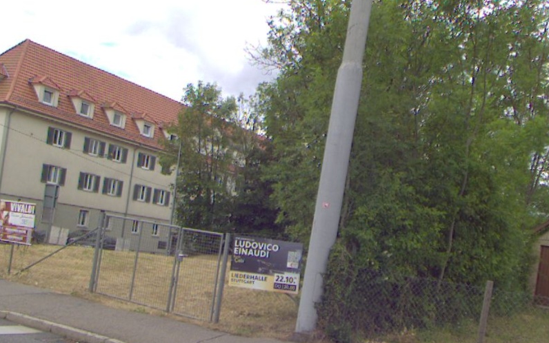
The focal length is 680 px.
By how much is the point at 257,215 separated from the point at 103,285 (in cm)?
3217

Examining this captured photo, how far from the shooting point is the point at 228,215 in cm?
4852

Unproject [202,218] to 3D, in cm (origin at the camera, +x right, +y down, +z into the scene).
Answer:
(-467, 295, 4386)

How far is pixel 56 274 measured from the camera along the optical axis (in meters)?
15.8

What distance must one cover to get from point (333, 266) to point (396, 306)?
7.75 ft

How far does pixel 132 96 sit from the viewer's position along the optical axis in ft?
217

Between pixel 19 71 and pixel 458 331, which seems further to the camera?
pixel 19 71

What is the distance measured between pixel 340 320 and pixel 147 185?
5458 centimetres

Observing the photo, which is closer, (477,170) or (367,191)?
(367,191)

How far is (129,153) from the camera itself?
200ft

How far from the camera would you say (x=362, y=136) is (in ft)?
43.1

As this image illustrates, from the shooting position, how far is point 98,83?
2446 inches

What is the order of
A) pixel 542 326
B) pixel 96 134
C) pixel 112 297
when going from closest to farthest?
1. pixel 112 297
2. pixel 542 326
3. pixel 96 134

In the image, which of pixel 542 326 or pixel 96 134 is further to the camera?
pixel 96 134

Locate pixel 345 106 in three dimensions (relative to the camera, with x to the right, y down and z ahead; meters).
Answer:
(1.07, -0.94, 10.53)

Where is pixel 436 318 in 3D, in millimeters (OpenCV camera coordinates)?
(3212, 2810, 13268)

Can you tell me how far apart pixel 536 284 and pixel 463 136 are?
1232 centimetres

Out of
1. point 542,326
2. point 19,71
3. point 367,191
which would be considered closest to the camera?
point 367,191

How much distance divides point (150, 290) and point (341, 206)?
6.29m

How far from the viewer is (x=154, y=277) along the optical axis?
1745 cm

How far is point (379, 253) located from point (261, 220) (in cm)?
3533

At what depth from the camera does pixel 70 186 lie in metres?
55.4

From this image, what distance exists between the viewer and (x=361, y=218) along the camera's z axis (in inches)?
426
